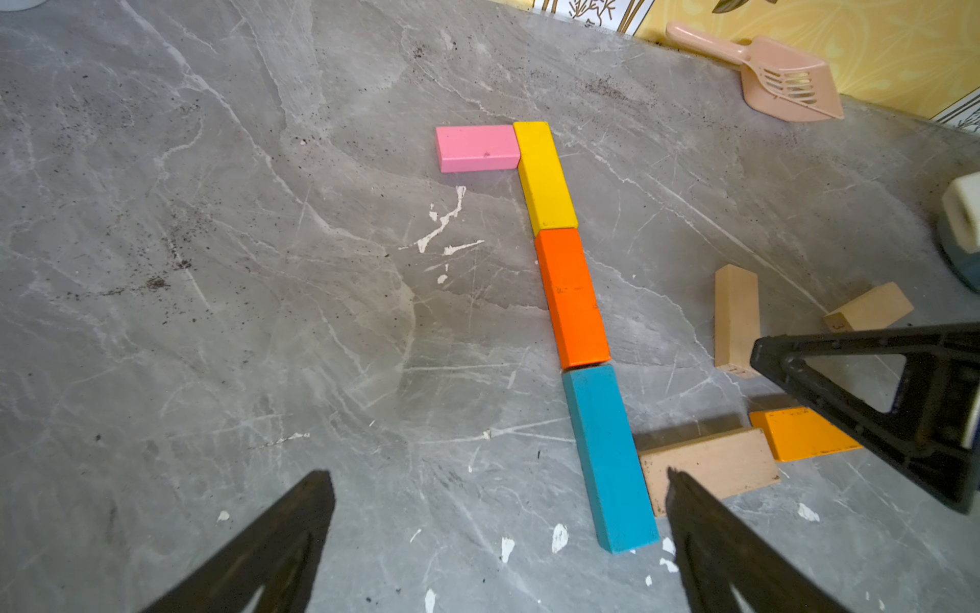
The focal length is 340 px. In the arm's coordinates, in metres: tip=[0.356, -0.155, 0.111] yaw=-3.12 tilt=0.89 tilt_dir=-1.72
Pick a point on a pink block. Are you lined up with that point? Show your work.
Pink block: pixel (474, 147)
Where the gripper would land if lowered vertically: (455, 473)
Gap right in the picture ≈ 0.005 m
Gap up in the picture ≈ 0.202 m
Picture right, in the arm's axes = (cos(yaw), sin(yaw)) = (cos(-3.12), sin(-3.12)) = (-1.000, -0.022)
Picture up, in the arm's axes = (-sin(yaw), cos(yaw)) = (0.022, -1.000)
Move = gap right × picture right + gap up × picture up = 0.005 × (-1.000, -0.022) + 0.202 × (0.022, -1.000) = (-0.001, -0.202) m
Goal = tip + move = (0.356, -0.155) + (-0.001, -0.202) = (0.355, -0.357) m
Length of the move = √((-0.001)² + (-0.202)²) = 0.202 m
Lined up (within 0.02 m)? 0.202 ≥ 0.02, so no
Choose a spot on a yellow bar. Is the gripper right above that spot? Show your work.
Yellow bar: pixel (539, 169)
Where the gripper would land if lowered vertically: (455, 473)
Gap right in the picture ≈ 0.054 m
Gap up in the picture ≈ 0.193 m
Picture right, in the arm's axes = (cos(yaw), sin(yaw)) = (cos(-3.12), sin(-3.12)) = (-1.000, -0.022)
Picture up, in the arm's axes = (-sin(yaw), cos(yaw)) = (0.022, -1.000)
Move = gap right × picture right + gap up × picture up = 0.054 × (-1.000, -0.022) + 0.193 × (0.022, -1.000) = (-0.050, -0.194) m
Goal = tip + move = (0.356, -0.155) + (-0.050, -0.194) = (0.306, -0.349) m
Length of the move = √((-0.050)² + (-0.194)²) = 0.200 m
Lined up (within 0.02 m)? 0.200 ≥ 0.02, so no
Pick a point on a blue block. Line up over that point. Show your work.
Blue block: pixel (624, 520)
Where the gripper would land if lowered vertically: (455, 473)
Gap right in the picture ≈ 0.090 m
Gap up in the picture ≈ -0.022 m
Picture right, in the arm's axes = (cos(yaw), sin(yaw)) = (cos(-3.12), sin(-3.12)) = (-1.000, -0.022)
Picture up, in the arm's axes = (-sin(yaw), cos(yaw)) = (0.022, -1.000)
Move = gap right × picture right + gap up × picture up = 0.090 × (-1.000, -0.022) + (-0.022) × (0.022, -1.000) = (-0.090, 0.020) m
Goal = tip + move = (0.356, -0.155) + (-0.090, 0.020) = (0.266, -0.135) m
Length of the move = √((-0.090)² + 0.020²) = 0.092 m
Lined up before moving (within 0.02 m)? 0.092 ≥ 0.02, so no
